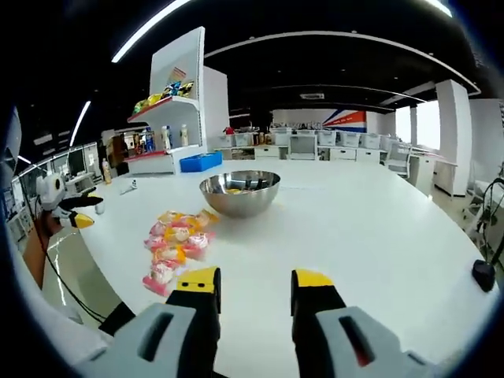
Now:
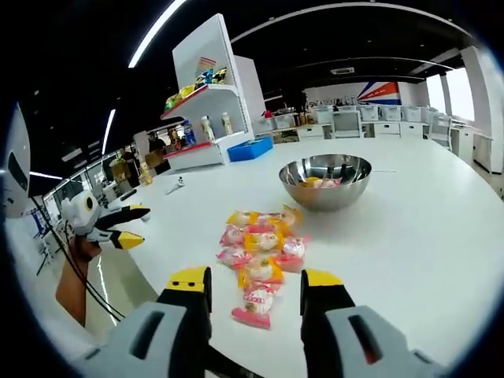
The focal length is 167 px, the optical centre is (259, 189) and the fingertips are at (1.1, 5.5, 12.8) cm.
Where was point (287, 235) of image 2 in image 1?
[197, 231]
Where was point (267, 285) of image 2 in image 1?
[168, 261]
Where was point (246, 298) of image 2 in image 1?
[151, 268]
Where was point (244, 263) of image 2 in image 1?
[159, 247]
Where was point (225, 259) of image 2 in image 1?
[149, 244]
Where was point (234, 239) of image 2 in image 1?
[159, 231]
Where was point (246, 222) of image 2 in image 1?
[172, 220]
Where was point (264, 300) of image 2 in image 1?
[164, 271]
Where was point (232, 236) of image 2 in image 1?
[158, 229]
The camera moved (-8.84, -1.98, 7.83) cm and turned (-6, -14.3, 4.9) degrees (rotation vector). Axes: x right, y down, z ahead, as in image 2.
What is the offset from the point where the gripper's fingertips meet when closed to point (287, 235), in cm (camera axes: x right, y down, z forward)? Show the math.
Same point in image 1: (197, 231)
Lens distortion: too large to triangulate
Depth ≈ 29.3 cm
Right of the camera ≈ 5.0 cm
Down from the camera ≈ 8.4 cm
Offset = (right, down, depth) − fingertips = (5.0, 8.4, 29.3) − (1.1, 5.5, 12.8) = (3.9, 2.9, 16.5) cm
Between the fingers? no
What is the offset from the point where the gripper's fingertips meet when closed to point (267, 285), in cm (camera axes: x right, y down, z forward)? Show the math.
Same point in image 1: (168, 261)
Lens distortion: too large to triangulate
Depth ≈ 18.7 cm
Right of the camera ≈ 1.0 cm
Down from the camera ≈ 12.2 cm
Offset = (right, down, depth) − fingertips = (1.0, 12.2, 18.7) − (1.1, 5.5, 12.8) = (-0.1, 6.7, 5.9) cm
Between the fingers? no
